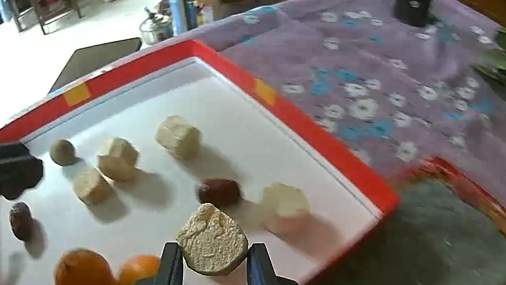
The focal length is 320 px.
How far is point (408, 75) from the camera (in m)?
0.281
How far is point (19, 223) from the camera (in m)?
0.197
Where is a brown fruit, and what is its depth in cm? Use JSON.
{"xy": [85, 282], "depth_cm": 15.0}
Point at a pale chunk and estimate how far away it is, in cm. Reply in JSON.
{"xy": [176, 134], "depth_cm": 21.6}
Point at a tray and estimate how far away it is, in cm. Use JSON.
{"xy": [258, 139], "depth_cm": 23.8}
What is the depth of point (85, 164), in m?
0.246
